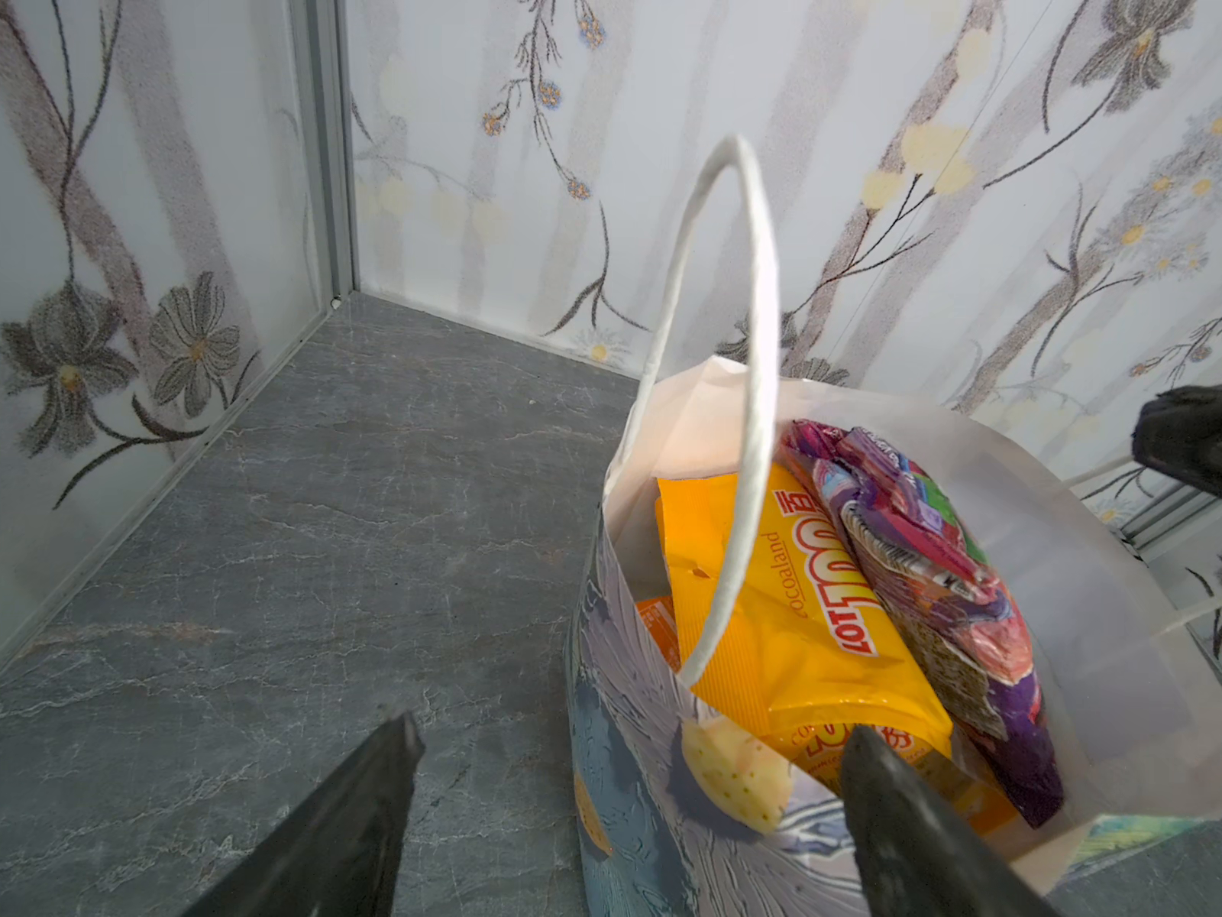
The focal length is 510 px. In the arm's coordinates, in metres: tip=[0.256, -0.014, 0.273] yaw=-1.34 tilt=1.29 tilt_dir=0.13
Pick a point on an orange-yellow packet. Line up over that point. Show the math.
Orange-yellow packet: pixel (774, 635)
Where the gripper would land: below the image
Offset right in the image: about 0.066 m
Offset up in the image: about 0.051 m
Image right, in the arm's axes = (cos(yaw), sin(yaw)) = (cos(-1.34), sin(-1.34)) = (0.229, -0.973)
Image up, in the arm's axes = (-sin(yaw), cos(yaw)) = (0.973, 0.229)
Move = offset right * image right + offset up * image up = 0.066 * (0.229, -0.973) + 0.051 * (0.973, 0.229) = (0.065, -0.053) m
New position = tip + move = (0.256, -0.014) + (0.065, -0.053) = (0.321, -0.067) m
Distance to move = sqrt(0.065^2 + (-0.053)^2) = 0.084 m
Already lined up (within 0.02 m)? 0.084 >= 0.02, so no
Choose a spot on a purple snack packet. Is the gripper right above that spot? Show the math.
Purple snack packet: pixel (942, 604)
Where the gripper would land: below the image
Offset right in the image: about 0.117 m
Offset up in the image: about 0.057 m
Image right, in the arm's axes = (cos(yaw), sin(yaw)) = (cos(-1.34), sin(-1.34)) = (0.229, -0.973)
Image up, in the arm's axes = (-sin(yaw), cos(yaw)) = (0.973, 0.229)
Move = offset right * image right + offset up * image up = 0.117 * (0.229, -0.973) + 0.057 * (0.973, 0.229) = (0.082, -0.101) m
New position = tip + move = (0.256, -0.014) + (0.082, -0.101) = (0.338, -0.115) m
Distance to move = sqrt(0.082^2 + (-0.101)^2) = 0.130 m
Lined up (within 0.02 m)? 0.130 >= 0.02, so no
